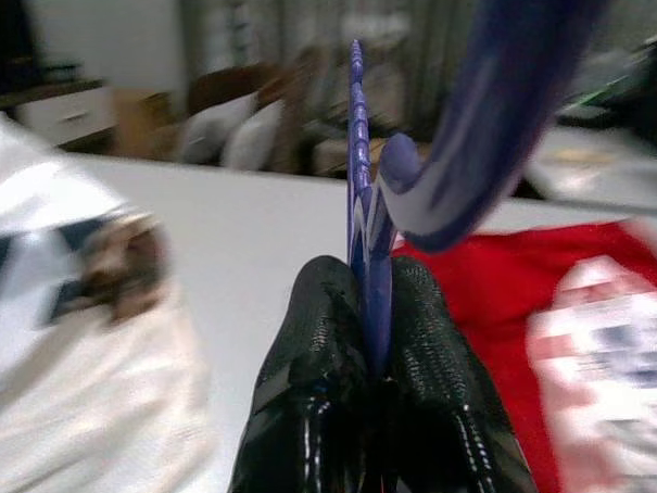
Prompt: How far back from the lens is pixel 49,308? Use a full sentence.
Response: By my estimate, pixel 49,308 is 10.9 inches from the camera.

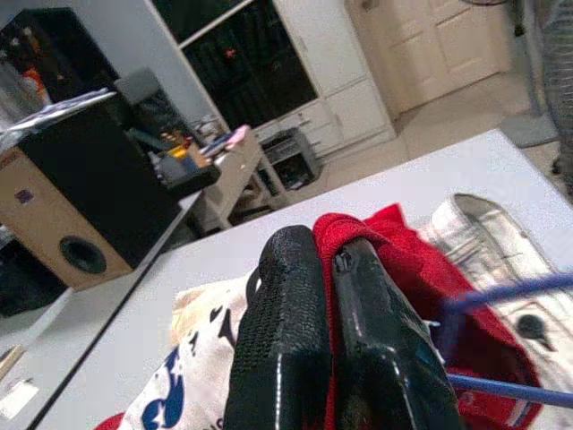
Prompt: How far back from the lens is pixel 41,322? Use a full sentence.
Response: By my estimate, pixel 41,322 is 32.2 inches from the camera.

